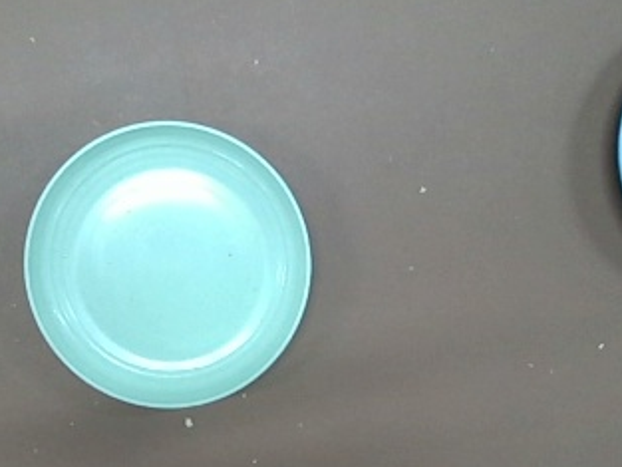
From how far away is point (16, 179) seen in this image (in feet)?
1.75

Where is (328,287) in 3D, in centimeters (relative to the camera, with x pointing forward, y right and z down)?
(56.5, 1.2, 4.0)

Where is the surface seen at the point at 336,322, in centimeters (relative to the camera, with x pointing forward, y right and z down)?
(56.7, 1.8, 6.6)

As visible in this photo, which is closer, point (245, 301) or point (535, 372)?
point (245, 301)

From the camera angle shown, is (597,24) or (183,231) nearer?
(183,231)

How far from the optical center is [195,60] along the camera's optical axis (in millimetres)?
548

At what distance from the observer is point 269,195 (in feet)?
1.77

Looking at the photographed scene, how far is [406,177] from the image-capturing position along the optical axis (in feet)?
1.87

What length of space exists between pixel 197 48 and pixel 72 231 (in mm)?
154

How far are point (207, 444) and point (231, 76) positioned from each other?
10.45 inches

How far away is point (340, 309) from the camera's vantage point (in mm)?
567

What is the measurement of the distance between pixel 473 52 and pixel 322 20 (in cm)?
10.8

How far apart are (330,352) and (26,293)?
0.740ft

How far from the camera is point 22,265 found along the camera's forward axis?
535 mm

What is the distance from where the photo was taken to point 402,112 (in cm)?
56.9

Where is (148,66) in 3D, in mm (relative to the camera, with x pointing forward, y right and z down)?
(543, -114, -115)

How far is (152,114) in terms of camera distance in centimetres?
54.4

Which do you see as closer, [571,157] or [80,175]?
[80,175]

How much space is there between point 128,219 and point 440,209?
22.3cm

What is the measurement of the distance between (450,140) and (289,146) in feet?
0.38

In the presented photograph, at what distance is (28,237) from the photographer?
0.51m
